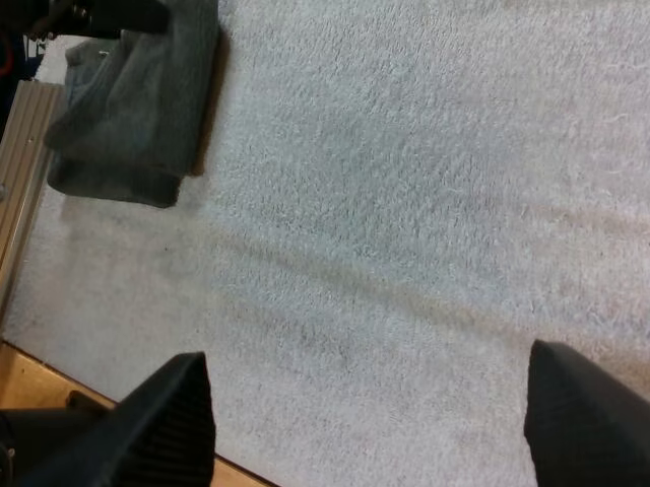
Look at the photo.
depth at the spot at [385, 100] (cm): 42
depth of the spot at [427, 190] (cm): 39
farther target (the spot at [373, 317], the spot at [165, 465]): spot at [373, 317]
